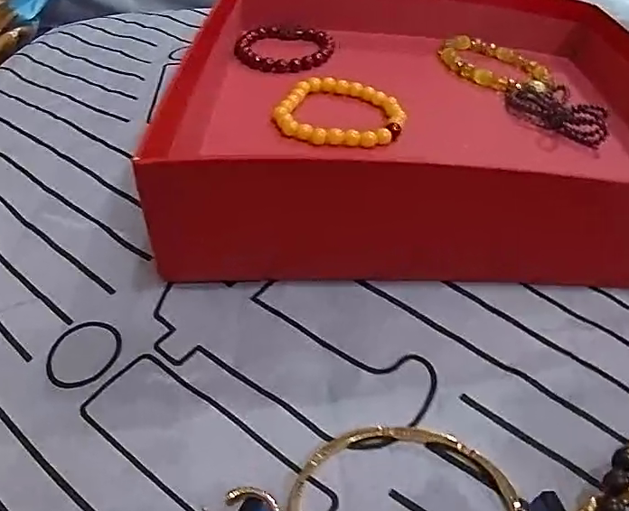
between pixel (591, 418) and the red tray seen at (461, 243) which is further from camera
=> The red tray seen at (461, 243) sits farther back.
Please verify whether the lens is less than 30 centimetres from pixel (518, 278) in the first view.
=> Yep
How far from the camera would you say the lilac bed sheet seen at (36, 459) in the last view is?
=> I'd say 13.8 centimetres.
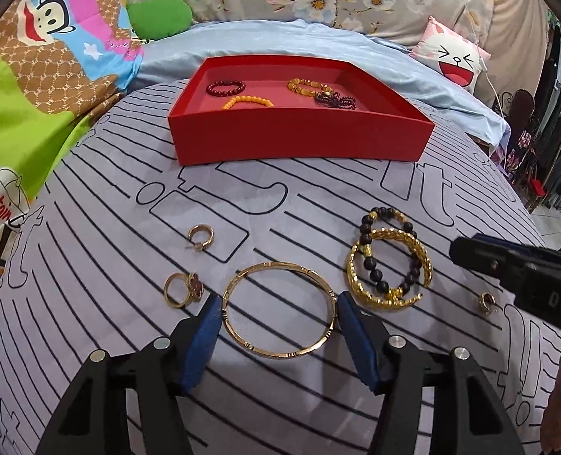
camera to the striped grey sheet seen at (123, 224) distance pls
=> It's 14.8 centimetres away.
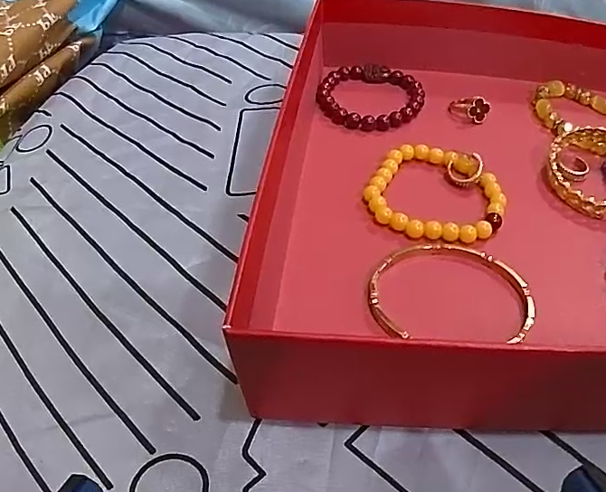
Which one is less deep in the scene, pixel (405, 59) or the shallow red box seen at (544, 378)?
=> The shallow red box seen at (544, 378) is in front.
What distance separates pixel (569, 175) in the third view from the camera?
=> Around 25.0 centimetres.
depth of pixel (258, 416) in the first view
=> The camera is 15.0 centimetres from pixel (258, 416) in the first view.
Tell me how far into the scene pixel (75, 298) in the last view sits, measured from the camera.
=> Close to 21.5 centimetres.
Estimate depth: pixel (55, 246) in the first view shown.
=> Estimated at 20.0 centimetres.
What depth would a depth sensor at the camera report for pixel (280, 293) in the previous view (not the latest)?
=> That's 12.9 centimetres.
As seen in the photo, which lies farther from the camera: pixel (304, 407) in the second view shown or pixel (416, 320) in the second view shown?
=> It's pixel (416, 320) in the second view shown.
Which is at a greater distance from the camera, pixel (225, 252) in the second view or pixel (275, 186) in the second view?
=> My answer is pixel (275, 186) in the second view.
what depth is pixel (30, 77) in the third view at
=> Its depth is about 35.4 centimetres.
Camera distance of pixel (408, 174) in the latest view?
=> It's roughly 25.6 centimetres from the lens.
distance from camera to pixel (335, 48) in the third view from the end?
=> Close to 33.2 centimetres.
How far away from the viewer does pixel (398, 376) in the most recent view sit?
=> Its depth is about 14.2 centimetres.
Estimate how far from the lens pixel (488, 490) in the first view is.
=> I'd estimate 13.4 centimetres.
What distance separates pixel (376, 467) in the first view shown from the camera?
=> Depth: 13.9 centimetres.
